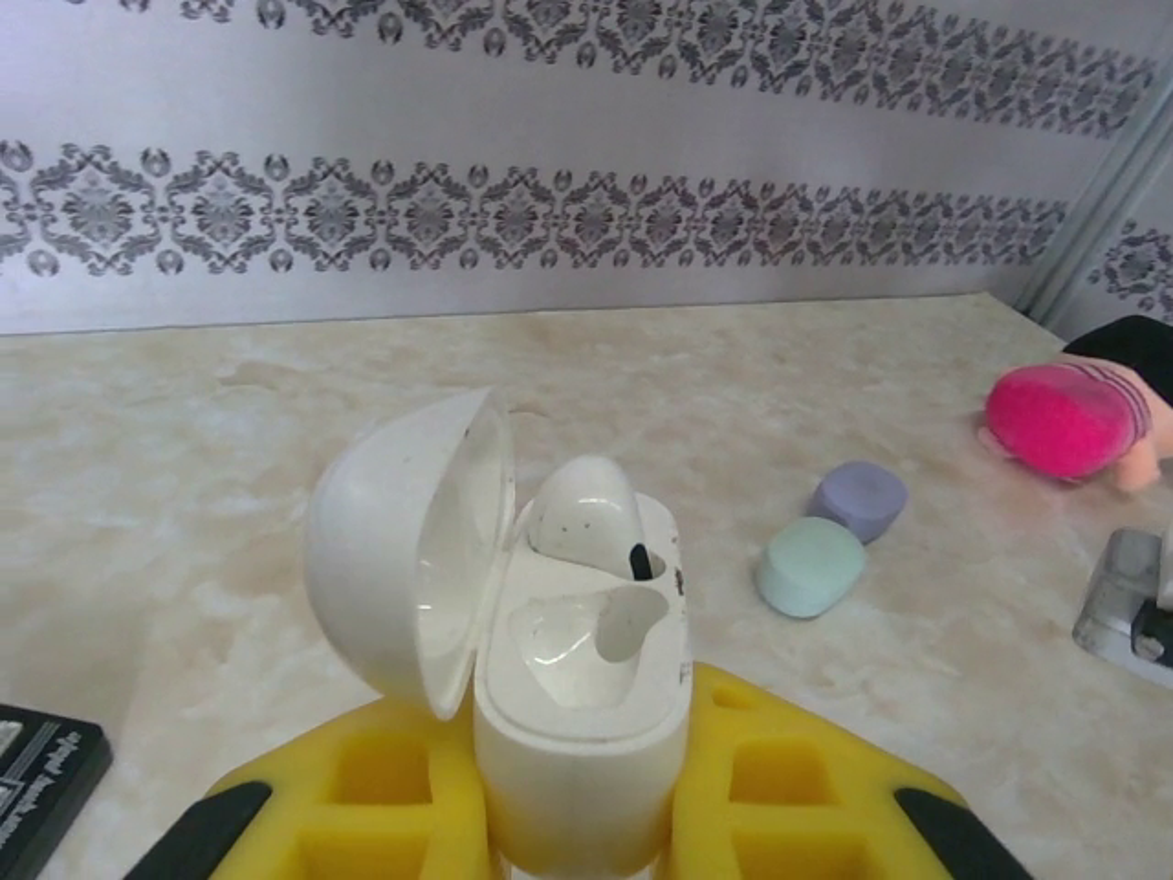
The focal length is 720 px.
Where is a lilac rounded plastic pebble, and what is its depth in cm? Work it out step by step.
Location: (856, 499)
Edges: (821, 478), (898, 518)
Span in pixels = √((898 - 821)² + (518 - 478)²) = 87 px
Actual span ≈ 4.6 cm
Depth = focal length · actual span / span in pixels = 720 · 4.6 / 87 = 38.1 cm
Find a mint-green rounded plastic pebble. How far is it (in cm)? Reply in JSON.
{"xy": [811, 563], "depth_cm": 34.4}
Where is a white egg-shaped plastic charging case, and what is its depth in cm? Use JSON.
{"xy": [587, 679], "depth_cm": 6.9}
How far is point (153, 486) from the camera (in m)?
0.332
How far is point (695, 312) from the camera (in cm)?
59.0
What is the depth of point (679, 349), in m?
0.535
